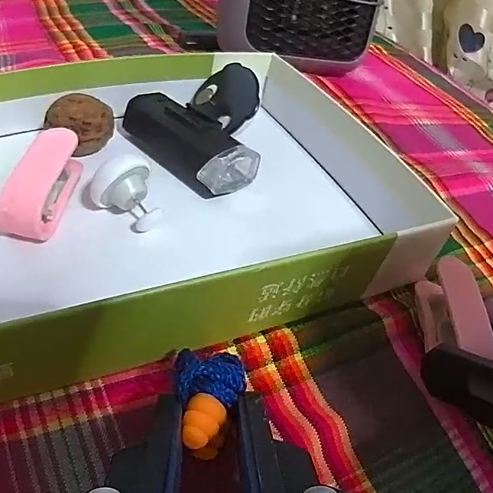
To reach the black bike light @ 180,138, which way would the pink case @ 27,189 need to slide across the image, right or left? right
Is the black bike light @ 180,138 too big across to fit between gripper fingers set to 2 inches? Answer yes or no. no
